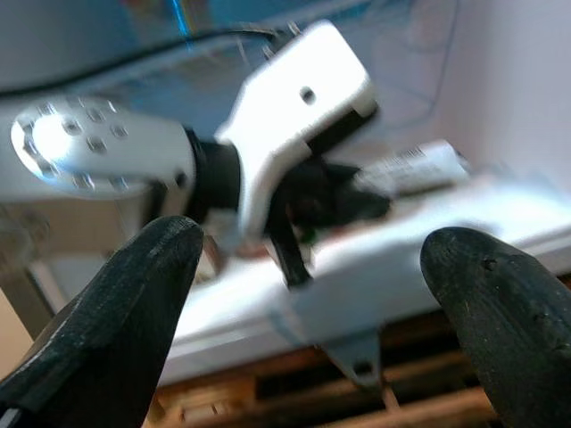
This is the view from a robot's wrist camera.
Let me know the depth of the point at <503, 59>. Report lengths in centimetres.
~26.2 cm
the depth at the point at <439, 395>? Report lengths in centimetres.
~20.0 cm
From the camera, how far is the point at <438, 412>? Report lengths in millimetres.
~180 mm
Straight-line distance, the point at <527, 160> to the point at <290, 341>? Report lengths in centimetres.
~22.1 cm
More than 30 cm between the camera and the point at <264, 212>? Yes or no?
No
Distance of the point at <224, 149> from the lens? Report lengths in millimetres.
~163 mm
